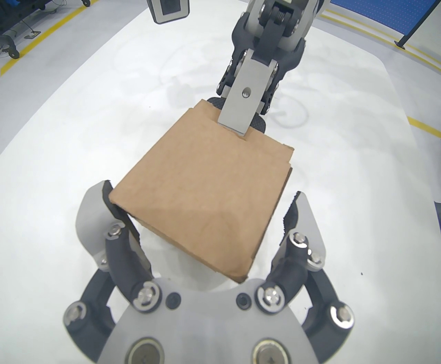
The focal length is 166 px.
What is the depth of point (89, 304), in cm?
6.6
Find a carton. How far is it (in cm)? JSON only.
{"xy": [206, 193], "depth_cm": 9.9}
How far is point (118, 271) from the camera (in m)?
0.068
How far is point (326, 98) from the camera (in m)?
0.279
